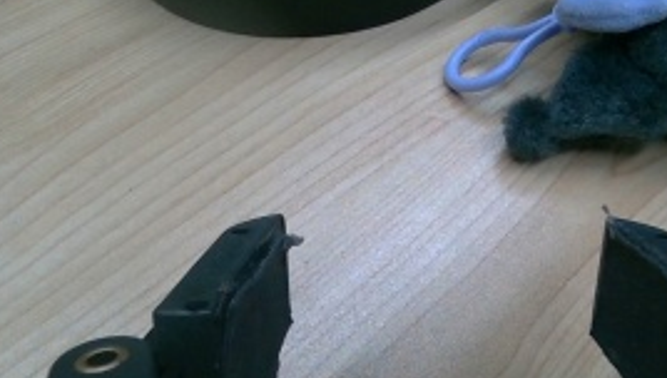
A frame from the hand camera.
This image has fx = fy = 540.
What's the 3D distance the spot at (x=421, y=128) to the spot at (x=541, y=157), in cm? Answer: 3.7 cm
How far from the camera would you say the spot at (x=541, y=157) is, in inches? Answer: 6.0 in
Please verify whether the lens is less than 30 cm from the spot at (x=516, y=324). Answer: yes
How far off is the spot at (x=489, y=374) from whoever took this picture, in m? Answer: 0.116 m
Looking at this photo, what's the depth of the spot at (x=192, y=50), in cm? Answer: 19.8 cm
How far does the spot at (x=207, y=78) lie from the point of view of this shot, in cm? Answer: 18.8 cm
